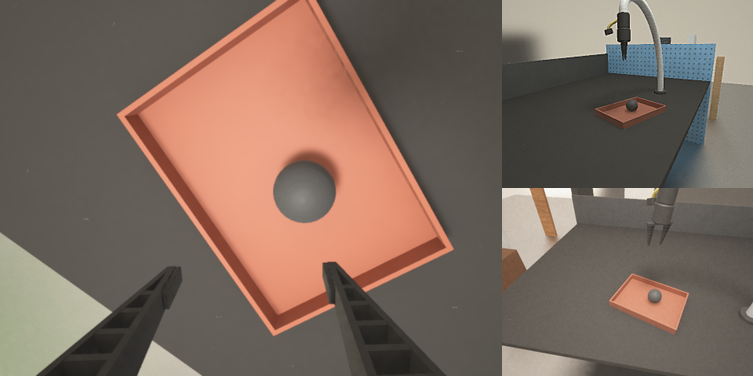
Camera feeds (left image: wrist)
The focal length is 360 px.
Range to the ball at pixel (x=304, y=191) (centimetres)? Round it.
35 centimetres

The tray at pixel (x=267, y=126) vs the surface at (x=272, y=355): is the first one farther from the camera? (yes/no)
no

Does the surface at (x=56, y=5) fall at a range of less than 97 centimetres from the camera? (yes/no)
yes

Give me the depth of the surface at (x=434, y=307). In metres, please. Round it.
0.43 metres

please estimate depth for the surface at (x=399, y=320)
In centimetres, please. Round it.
44 centimetres

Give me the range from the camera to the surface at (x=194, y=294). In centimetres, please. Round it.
48 centimetres

